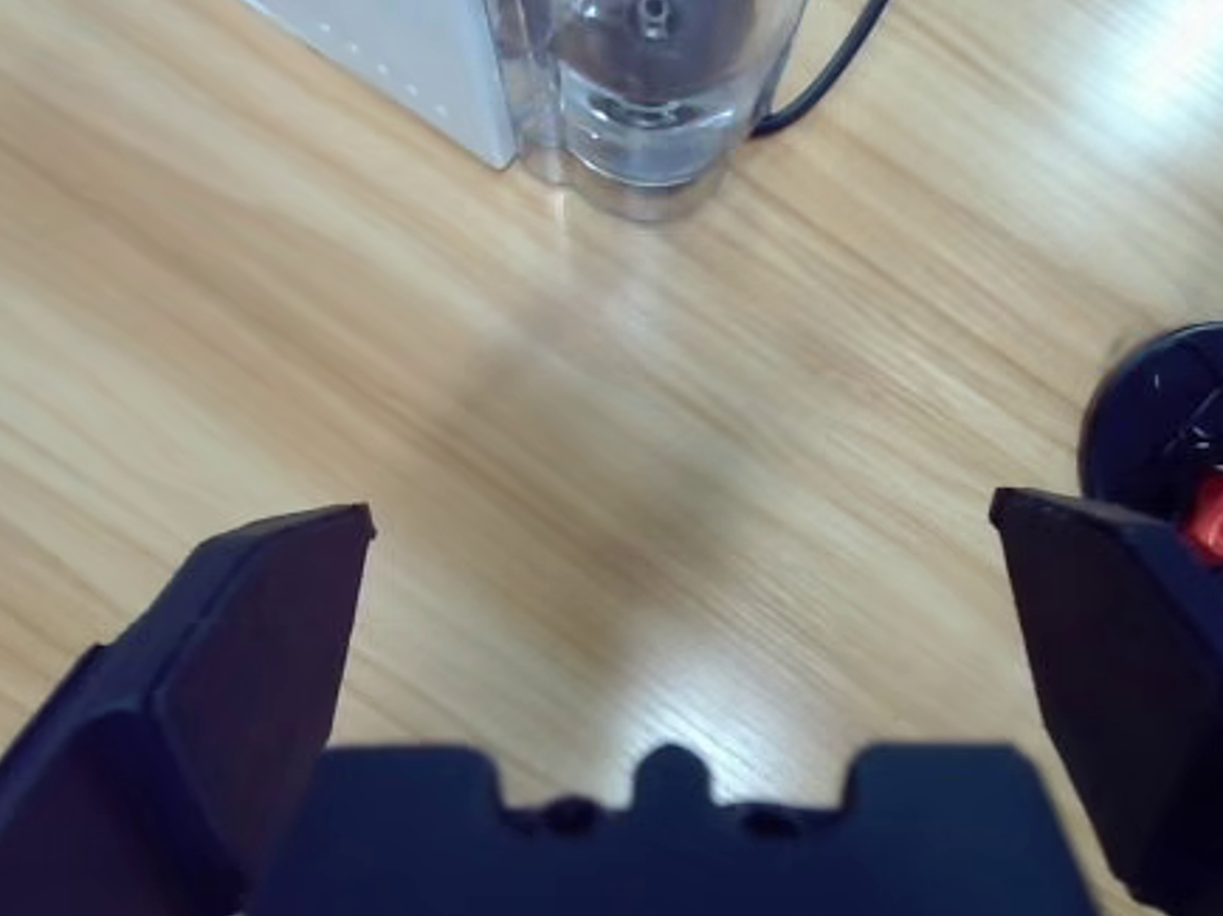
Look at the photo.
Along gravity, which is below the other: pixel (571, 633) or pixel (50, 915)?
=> pixel (571, 633)
